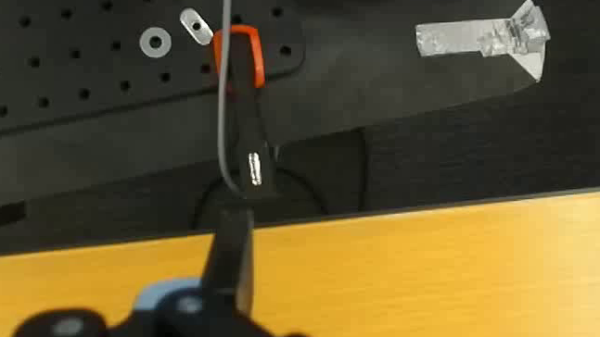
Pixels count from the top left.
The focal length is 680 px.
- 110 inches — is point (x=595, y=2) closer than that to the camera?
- yes
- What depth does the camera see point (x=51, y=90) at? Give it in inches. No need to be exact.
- The depth is 17 inches.
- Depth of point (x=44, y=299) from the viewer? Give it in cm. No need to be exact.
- Maybe 44 centimeters.
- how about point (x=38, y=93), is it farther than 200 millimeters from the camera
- yes
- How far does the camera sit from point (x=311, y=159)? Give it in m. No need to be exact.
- Looks like 1.45 meters.
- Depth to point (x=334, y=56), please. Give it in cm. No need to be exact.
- It's roughly 44 centimeters from the lens.
